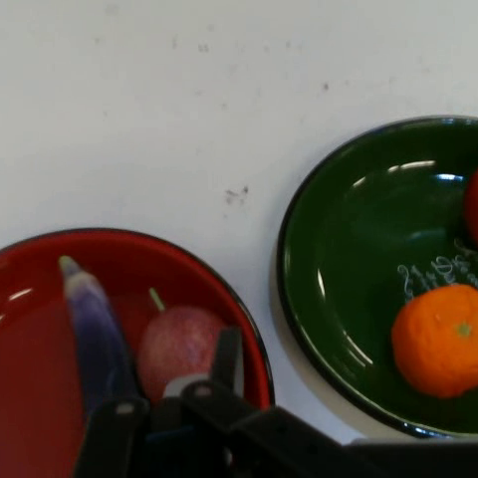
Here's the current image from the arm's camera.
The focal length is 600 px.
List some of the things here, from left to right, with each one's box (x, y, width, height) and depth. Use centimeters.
- purple eggplant: [59, 256, 80, 161]; 35.6 cm
- red round fruit: [136, 306, 90, 96]; 33.8 cm

